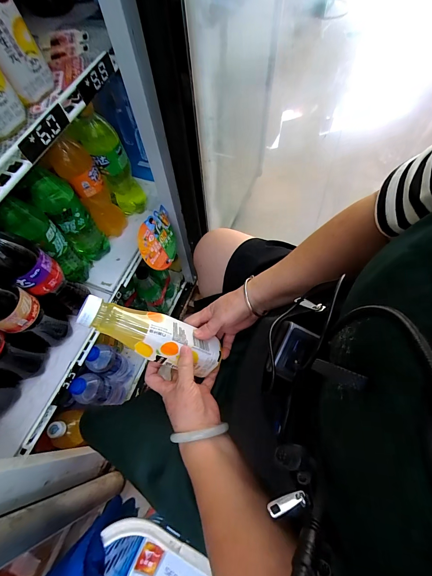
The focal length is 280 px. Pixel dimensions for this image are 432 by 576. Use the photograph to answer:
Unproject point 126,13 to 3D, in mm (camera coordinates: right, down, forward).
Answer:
(-102, -312, 314)

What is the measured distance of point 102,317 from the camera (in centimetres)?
35.4

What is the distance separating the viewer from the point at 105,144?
18.88 inches

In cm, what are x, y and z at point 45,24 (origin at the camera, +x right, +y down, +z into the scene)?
(-25.5, -39.3, 41.2)

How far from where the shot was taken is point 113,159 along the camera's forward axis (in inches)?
19.83

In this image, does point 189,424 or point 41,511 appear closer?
point 189,424

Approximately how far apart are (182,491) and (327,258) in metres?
0.34

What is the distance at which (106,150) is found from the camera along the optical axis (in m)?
0.49

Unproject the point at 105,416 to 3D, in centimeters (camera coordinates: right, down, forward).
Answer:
(-18.8, 21.9, 47.3)

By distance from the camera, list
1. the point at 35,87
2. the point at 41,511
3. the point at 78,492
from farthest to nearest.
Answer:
the point at 78,492, the point at 41,511, the point at 35,87

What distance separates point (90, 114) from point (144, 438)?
0.50 meters

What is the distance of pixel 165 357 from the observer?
0.38 m

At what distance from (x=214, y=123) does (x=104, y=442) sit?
21.00 inches

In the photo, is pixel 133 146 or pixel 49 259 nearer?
pixel 49 259

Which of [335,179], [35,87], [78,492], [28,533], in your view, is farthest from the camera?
[335,179]

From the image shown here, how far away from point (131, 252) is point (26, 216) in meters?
0.20

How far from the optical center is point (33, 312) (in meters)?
0.41

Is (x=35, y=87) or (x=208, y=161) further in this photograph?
(x=208, y=161)

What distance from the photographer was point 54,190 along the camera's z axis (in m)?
0.45

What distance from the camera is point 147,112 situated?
1.390 feet

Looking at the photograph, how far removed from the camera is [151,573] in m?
0.49

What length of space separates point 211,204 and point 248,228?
77.4 centimetres

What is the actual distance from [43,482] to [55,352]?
0.21 meters
